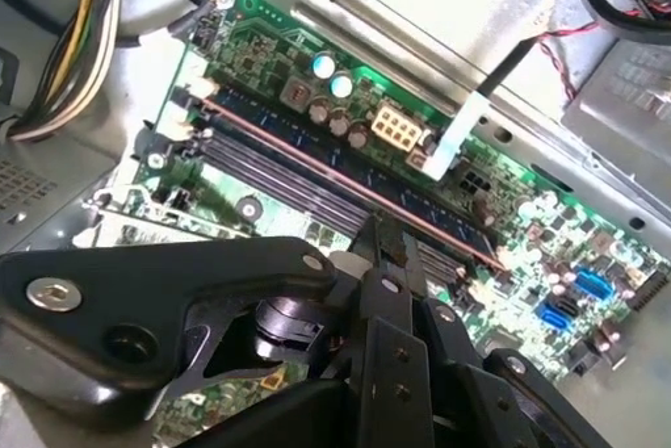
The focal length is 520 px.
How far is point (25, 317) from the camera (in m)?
0.063
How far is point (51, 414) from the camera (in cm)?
6.5
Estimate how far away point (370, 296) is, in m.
0.116
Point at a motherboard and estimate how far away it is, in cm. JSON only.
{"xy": [285, 138], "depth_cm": 19.0}
